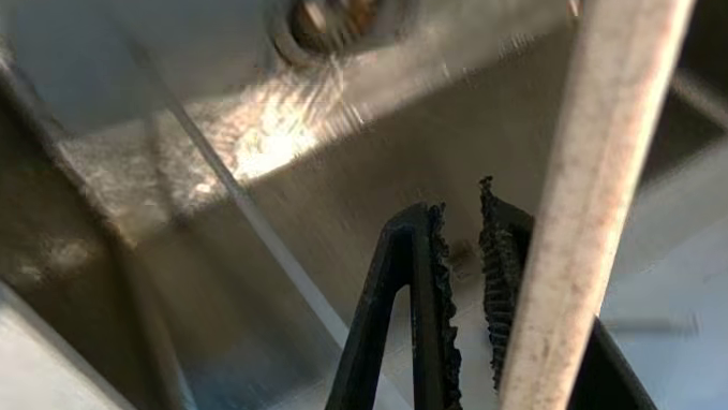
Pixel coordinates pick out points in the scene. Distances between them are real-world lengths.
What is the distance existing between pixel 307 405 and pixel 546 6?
0.426 m

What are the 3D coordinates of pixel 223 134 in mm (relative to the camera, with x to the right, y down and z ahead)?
(-115, -56, 568)

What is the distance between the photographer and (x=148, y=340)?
1.661ft

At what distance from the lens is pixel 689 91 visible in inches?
23.28

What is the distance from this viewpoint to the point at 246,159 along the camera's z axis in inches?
23.19

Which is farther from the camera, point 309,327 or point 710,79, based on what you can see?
point 710,79

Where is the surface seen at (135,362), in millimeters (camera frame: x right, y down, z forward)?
(-154, 106, 462)

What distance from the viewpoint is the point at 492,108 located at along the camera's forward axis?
61.2cm

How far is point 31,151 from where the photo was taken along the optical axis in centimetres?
46.6

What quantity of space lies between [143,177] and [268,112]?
0.113 metres

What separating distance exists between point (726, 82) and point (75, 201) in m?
0.526

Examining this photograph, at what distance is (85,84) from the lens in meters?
0.487

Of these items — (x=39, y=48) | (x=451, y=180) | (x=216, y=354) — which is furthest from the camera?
(x=451, y=180)

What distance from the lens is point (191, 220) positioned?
58.5cm

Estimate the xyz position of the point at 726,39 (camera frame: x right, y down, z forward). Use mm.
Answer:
(288, -132, 543)

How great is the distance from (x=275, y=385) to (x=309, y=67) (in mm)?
255

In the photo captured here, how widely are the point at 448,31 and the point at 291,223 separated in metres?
0.221

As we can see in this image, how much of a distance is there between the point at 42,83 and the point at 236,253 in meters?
0.186

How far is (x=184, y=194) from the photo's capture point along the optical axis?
1.908ft

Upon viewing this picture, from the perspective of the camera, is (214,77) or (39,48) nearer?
(39,48)

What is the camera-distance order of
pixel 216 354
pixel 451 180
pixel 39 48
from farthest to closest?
pixel 451 180, pixel 216 354, pixel 39 48

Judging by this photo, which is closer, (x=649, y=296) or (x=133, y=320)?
(x=133, y=320)

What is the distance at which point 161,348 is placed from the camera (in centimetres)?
50.9
